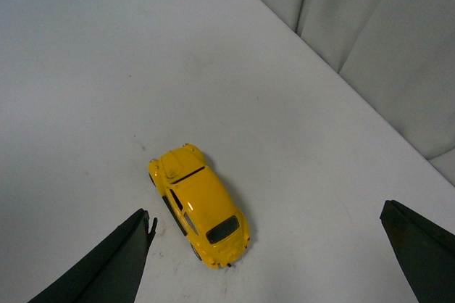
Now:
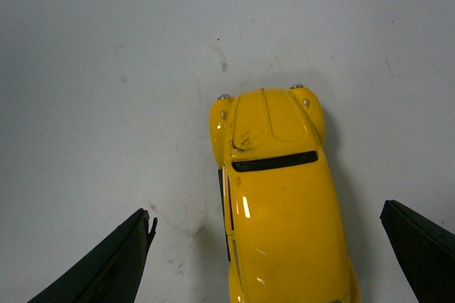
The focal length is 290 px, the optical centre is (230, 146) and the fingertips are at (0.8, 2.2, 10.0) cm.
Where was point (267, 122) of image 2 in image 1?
[178, 162]
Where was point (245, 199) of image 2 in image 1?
[182, 191]
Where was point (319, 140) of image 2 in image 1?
[204, 162]
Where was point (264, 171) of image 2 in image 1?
[185, 179]
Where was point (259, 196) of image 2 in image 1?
[187, 187]
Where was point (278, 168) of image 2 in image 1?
[191, 176]
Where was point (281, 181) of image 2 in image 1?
[194, 179]
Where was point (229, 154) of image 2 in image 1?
[166, 181]
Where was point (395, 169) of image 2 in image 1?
[243, 167]
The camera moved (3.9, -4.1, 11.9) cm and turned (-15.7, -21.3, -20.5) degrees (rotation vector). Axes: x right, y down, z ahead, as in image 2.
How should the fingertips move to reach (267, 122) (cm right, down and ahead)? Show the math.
Match in image 1: (178, 162)
Lens distortion: small
With the camera's turn undone = (178, 162) rotated by (15.7, 21.3, 20.5) degrees = (298, 82)
Shift in y = 82 - 122 = -40 px
Pixels from centre = 82 - 146 = -64 px
Depth = (focal length × move down - pixels from centre × move ahead) / shift = (290 × (-4.1) - (-64) × 11.9) / (-40) = (-1189 - (-761.6)) / (-40) = -427.4 / (-40) = 10.7 cm
Right of the camera = (x - centre x) × depth / focal length = (267 - 230) × 10.7 / 290 = 1.4 cm
Down from the camera = (y - centre y) × depth / focal length = (122 - 146) × 10.7 / 290 = -0.9 cm
Offset = (right, down, depth) - fingertips = (1.4, -0.9, 10.7) - (0.8, 2.2, 10.0) = (0.6, -3.1, 0.7) cm
Would the fingertips close on that exact spot? no
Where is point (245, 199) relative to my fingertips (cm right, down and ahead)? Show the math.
Match in image 1: (182, 191)
Lens distortion: small
With the camera's turn undone = (182, 191) rotated by (15.7, 21.3, 20.5) degrees = (291, 112)
Shift in y = 112 - 199 = -87 px
Pixels from centre = 112 - 146 = -34 px
Depth = (focal length × move down - pixels from centre × move ahead) / shift = (290 × (-4.1) - (-34) × 11.9) / (-87) = (-1189 - (-404.6)) / (-87) = -784.4 / (-87) = 9.0 cm
Right of the camera = (x - centre x) × depth / focal length = (245 - 230) × 9.0 / 290 = 0.5 cm
Down from the camera = (y - centre y) × depth / focal length = (199 - 146) × 9.0 / 290 = 1.6 cm
Offset = (right, down, depth) - fingertips = (0.5, 1.6, 9.0) - (0.8, 2.2, 10.0) = (-0.3, -0.6, -1.0) cm
Would the fingertips close on that exact spot? maybe
